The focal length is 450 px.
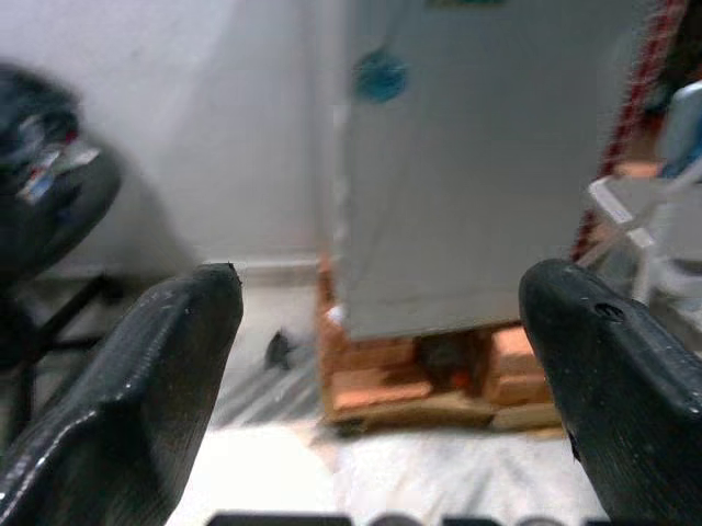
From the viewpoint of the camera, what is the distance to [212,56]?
100.1 cm

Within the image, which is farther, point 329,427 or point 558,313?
point 329,427

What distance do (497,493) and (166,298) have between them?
3.049 feet

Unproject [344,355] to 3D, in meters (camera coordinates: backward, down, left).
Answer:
(-0.978, 0.205, 0.020)

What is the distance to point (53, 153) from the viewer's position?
0.896 meters

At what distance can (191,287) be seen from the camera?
8.0 cm

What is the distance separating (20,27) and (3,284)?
22.25 inches

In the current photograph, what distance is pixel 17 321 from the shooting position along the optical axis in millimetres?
987

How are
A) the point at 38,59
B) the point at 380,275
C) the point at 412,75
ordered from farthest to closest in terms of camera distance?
the point at 38,59
the point at 380,275
the point at 412,75

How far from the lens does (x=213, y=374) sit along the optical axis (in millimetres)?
87

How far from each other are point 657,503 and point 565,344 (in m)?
0.028

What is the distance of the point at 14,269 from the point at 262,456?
578mm

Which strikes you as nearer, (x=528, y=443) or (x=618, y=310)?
(x=618, y=310)

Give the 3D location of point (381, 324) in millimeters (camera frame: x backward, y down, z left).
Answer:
(-883, 125, -53)

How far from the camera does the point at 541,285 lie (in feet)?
0.308

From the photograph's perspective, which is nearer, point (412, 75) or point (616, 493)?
point (616, 493)

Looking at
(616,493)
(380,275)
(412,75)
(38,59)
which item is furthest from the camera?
(38,59)

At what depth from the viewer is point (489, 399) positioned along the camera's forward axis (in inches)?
37.33

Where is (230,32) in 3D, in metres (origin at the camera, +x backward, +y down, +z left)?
(-0.977, -0.505, 0.270)

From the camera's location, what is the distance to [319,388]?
1043 mm

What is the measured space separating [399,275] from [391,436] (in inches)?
14.10

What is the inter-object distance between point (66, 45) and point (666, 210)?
49.36 inches

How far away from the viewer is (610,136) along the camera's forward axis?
757 mm
